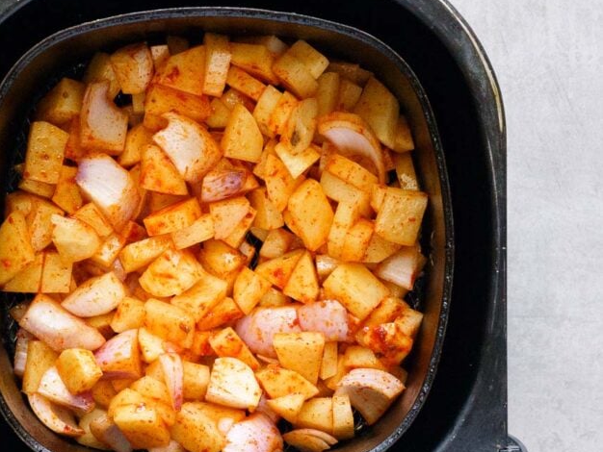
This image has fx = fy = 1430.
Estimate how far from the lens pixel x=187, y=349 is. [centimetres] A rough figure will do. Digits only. 64
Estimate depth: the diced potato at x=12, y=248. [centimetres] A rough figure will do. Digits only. 63
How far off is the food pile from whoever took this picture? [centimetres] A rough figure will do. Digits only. 64
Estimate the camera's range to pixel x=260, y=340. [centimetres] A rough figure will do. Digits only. 64
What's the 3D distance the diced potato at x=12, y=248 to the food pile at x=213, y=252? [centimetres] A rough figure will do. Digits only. 9
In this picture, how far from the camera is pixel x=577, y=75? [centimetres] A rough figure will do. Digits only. 67
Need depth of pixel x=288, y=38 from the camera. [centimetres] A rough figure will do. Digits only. 64
